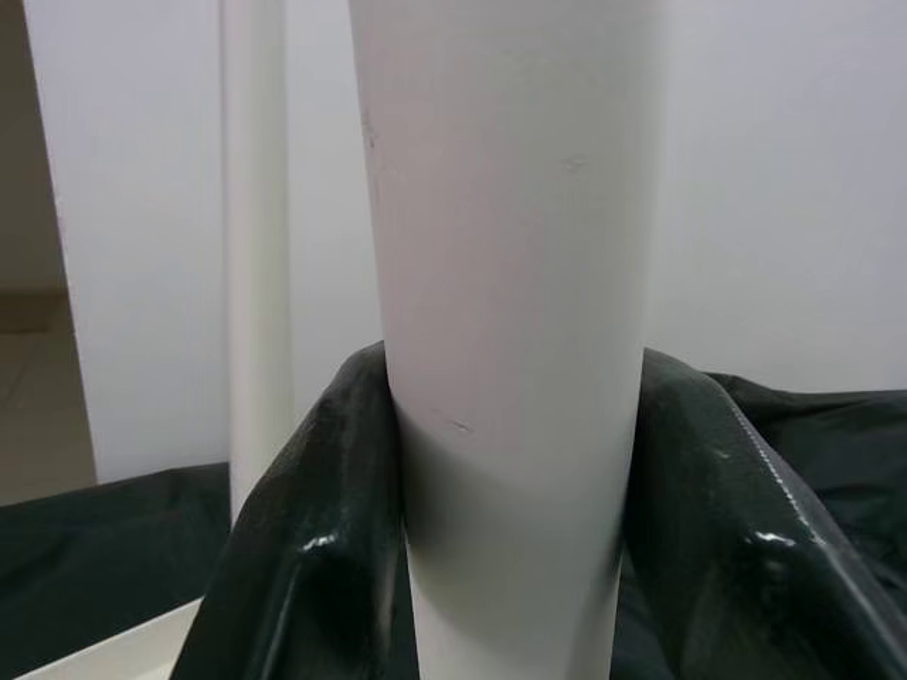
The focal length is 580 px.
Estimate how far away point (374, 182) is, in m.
0.068
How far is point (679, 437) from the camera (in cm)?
6.5
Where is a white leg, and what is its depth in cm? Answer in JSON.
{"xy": [508, 109], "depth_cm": 5.7}
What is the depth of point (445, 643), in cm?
8.7
